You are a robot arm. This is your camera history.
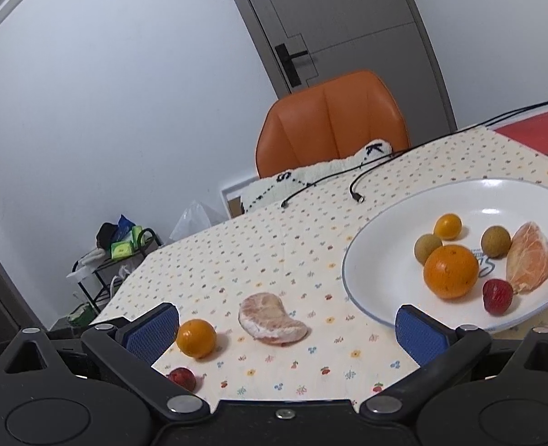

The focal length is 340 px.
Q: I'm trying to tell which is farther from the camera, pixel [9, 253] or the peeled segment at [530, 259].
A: Pixel [9, 253].
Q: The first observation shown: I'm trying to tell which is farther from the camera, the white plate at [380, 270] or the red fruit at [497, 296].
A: The white plate.
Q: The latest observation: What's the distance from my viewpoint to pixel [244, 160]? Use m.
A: 1.82 m.
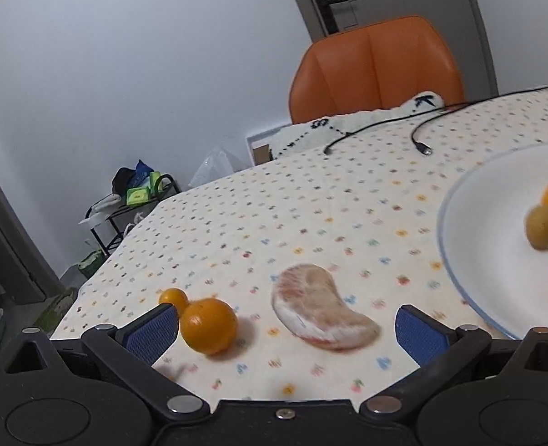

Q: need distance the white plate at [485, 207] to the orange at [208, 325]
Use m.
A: 0.20 m.
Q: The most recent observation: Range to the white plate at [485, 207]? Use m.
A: 0.20 m.
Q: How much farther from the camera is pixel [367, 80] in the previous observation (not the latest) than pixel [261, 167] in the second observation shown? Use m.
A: 0.33 m.
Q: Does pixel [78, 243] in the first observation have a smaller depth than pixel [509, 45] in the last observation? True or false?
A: False.
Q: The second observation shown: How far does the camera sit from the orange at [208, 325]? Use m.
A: 0.20 m.
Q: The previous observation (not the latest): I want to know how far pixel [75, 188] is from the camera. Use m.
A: 1.93 m.
